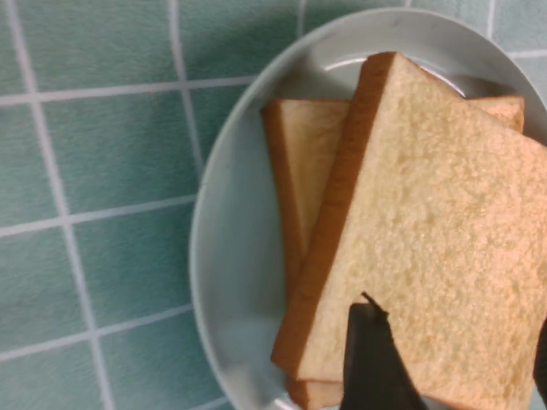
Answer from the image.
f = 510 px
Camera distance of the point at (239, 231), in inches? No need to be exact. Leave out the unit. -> 7
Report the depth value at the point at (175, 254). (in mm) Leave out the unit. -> 180
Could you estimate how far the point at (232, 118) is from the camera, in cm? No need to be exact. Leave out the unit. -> 16
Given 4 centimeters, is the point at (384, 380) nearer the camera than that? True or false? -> false
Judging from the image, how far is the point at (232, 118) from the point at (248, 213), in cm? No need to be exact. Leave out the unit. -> 4
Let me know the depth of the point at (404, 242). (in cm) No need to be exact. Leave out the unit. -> 19
